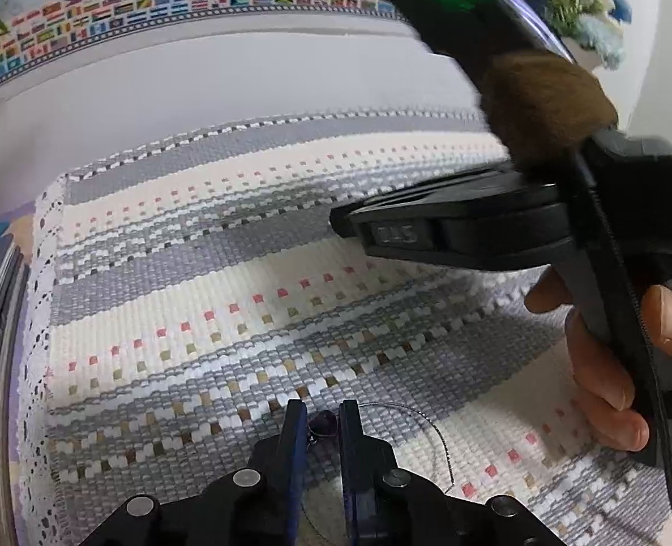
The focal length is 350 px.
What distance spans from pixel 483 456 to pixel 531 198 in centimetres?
10.5

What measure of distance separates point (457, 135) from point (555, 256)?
338 mm

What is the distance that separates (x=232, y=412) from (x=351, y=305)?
3.04 inches

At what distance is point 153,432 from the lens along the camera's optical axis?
11.6 cm

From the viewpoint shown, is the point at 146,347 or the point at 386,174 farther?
the point at 386,174

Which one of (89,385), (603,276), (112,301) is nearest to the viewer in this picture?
(603,276)

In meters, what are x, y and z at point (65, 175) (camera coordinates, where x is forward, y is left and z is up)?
(0.228, 0.231, 0.094)

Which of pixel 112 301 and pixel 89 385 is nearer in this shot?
pixel 89 385

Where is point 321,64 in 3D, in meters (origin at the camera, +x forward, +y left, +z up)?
(0.320, 0.013, 0.220)

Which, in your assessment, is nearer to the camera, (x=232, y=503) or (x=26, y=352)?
(x=232, y=503)

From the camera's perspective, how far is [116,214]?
8.36 inches

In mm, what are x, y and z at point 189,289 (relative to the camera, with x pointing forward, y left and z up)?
(172, 77, -8)

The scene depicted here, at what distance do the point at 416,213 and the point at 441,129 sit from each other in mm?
320

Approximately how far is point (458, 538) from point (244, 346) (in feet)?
0.40

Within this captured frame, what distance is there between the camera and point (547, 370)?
0.495ft

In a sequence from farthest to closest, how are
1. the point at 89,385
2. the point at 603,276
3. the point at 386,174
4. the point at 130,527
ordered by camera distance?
the point at 386,174 → the point at 89,385 → the point at 603,276 → the point at 130,527

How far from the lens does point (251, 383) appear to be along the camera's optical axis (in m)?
0.14

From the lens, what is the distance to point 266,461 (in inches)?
3.26

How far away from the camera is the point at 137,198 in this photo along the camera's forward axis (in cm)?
22.7

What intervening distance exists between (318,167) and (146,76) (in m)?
0.19

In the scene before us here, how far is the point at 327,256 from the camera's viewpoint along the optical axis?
0.20 metres

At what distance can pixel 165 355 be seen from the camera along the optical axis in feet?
0.47

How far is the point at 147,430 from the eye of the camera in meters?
0.12
